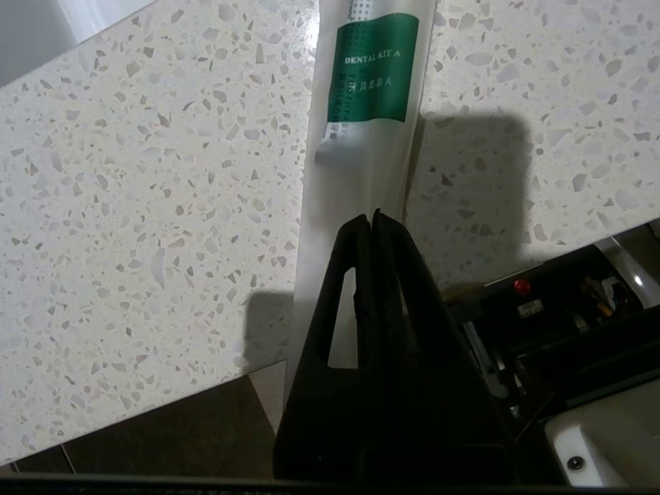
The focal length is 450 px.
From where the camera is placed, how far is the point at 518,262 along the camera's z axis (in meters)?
0.142

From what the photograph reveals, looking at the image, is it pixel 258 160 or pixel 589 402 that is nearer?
pixel 258 160

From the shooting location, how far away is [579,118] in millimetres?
134

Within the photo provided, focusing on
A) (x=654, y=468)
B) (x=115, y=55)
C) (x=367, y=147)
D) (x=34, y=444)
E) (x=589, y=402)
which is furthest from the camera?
(x=589, y=402)

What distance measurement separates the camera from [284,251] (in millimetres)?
152

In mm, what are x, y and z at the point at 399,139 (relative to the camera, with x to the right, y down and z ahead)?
(20, -32, 132)

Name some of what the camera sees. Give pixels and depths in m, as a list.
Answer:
- long translucent sachet [369,137]: 0.130 m

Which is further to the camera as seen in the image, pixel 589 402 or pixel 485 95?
pixel 589 402

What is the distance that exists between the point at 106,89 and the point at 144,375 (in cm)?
10.3

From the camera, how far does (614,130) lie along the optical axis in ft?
0.436

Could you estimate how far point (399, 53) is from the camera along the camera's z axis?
0.420 feet

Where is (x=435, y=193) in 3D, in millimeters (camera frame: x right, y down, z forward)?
(34, -17, 142)

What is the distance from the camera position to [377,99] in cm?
12.9

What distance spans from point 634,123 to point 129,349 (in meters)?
0.184

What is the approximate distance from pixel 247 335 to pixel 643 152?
14.0cm

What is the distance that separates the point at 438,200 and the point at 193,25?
9.8 cm

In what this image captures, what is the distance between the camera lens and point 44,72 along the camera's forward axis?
156 millimetres

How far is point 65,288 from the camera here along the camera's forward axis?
0.165m
